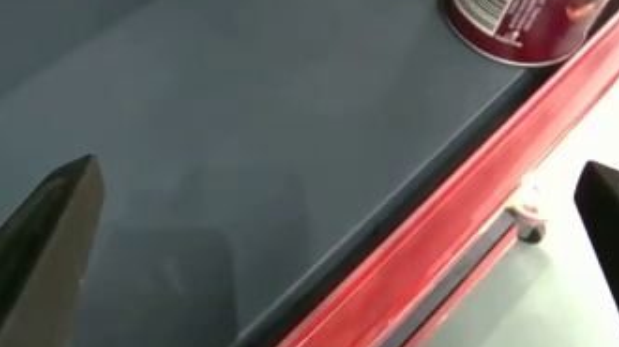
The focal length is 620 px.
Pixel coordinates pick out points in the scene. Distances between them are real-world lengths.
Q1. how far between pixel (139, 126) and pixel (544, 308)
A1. 1166 mm

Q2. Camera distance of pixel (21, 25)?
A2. 259 mm

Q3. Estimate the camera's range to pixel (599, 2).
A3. 244 mm

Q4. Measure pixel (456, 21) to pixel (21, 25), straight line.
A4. 184 mm

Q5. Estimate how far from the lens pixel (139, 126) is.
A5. 239 mm

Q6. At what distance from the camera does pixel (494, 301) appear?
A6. 1221 mm

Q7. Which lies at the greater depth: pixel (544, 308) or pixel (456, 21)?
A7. pixel (544, 308)

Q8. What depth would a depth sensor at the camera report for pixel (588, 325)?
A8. 1226 mm

